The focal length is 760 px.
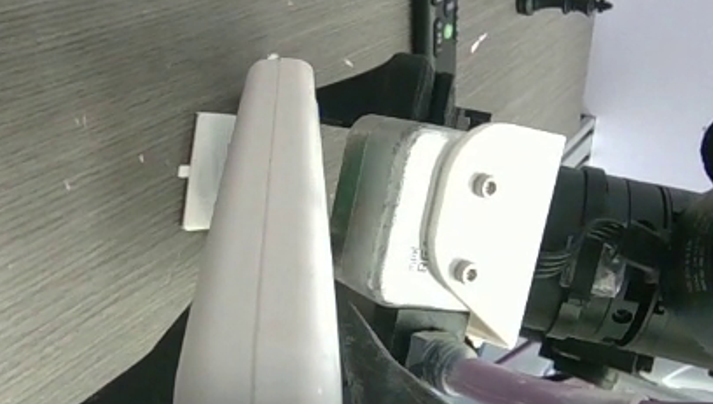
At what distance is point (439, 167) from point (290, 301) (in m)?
0.089

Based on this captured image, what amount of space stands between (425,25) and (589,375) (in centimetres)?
23.4

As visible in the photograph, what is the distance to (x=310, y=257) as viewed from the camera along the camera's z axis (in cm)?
9.6

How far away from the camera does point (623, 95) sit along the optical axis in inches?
31.87

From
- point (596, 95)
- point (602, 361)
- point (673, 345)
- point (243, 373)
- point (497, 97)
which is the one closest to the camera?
point (243, 373)

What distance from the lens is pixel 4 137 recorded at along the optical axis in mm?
226

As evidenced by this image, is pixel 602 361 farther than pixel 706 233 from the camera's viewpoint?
Yes

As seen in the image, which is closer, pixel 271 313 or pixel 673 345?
pixel 271 313

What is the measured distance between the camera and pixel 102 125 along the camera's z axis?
0.258 meters

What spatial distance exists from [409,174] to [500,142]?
0.073ft

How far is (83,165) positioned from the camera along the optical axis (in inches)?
10.04

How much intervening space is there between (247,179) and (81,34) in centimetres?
15.7

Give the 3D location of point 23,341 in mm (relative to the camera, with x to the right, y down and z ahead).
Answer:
(-115, 48, 250)

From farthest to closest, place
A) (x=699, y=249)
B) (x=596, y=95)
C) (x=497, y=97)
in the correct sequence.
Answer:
(x=596, y=95)
(x=497, y=97)
(x=699, y=249)

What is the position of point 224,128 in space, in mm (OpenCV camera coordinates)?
(-56, -31, 314)

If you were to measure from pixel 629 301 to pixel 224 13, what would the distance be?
18.3 cm

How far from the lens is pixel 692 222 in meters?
0.221

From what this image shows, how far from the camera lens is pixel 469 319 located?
180mm

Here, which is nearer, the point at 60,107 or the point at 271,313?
the point at 271,313

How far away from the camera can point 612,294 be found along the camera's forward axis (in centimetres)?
24.0

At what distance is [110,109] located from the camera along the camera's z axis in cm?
26.1

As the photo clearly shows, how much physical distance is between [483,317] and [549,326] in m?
0.080

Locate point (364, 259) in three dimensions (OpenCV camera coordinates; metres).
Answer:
(0.001, 0.013, 0.170)
